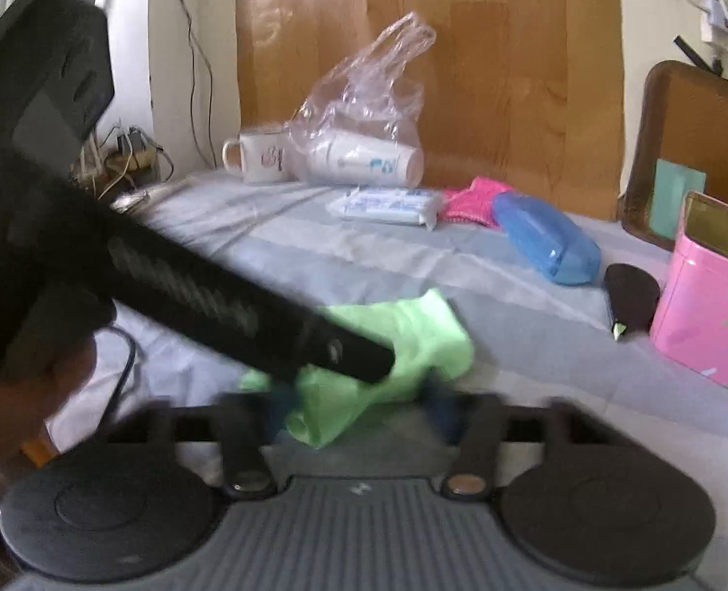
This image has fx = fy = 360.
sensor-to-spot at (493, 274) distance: 25.0cm
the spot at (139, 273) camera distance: 6.2cm
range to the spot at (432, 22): 43.3cm
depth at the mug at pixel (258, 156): 51.1cm
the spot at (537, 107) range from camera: 43.3cm
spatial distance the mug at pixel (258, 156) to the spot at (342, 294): 38.0cm
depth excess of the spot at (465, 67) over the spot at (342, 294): 22.3cm
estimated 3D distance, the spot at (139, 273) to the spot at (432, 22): 57.2cm
